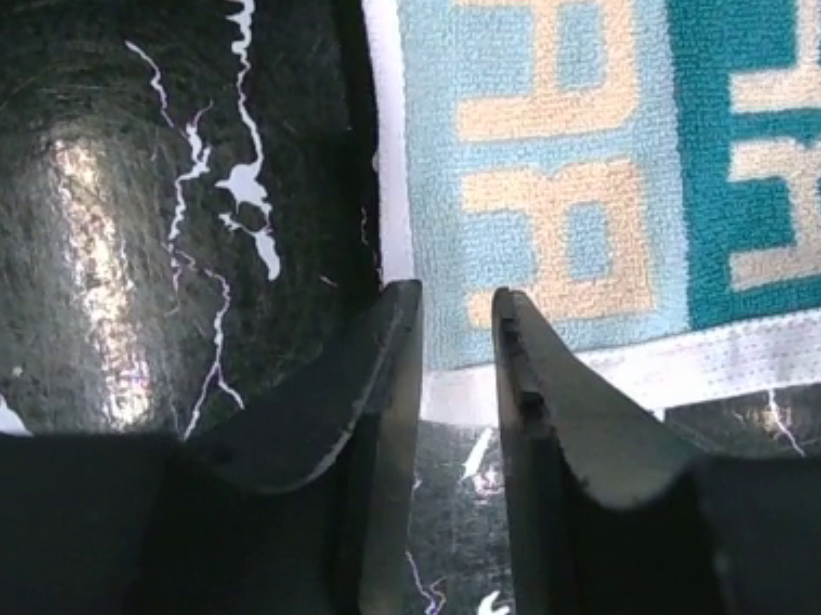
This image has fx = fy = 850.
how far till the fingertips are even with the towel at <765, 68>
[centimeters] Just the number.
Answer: 6.0
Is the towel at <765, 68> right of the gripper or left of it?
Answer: right
